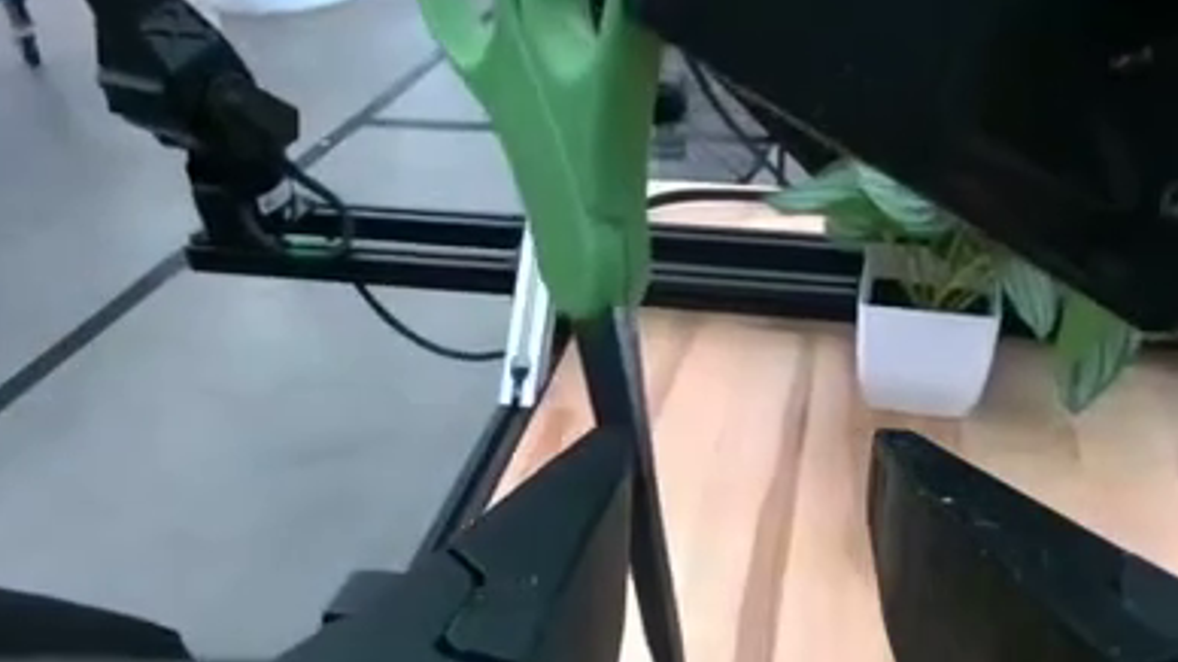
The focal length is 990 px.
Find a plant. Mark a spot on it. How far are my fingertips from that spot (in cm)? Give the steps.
Where the fingertips would meet: at (756, 465), depth ≈ 10.9 cm
Plant: at (957, 268), depth ≈ 46.9 cm
Forward = object depth - fingertip depth = 46.9 - 10.9 = 36.0 cm
Right of the fingertips ≈ 13.1 cm
Down from the fingertips ≈ -3.2 cm
Distance = √(forward² + right² + down²) = √(36.0² + 13.1² + (-3.2)²) = 38.4 cm
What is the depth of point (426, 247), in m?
0.681
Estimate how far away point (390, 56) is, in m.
3.982
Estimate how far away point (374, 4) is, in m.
4.674
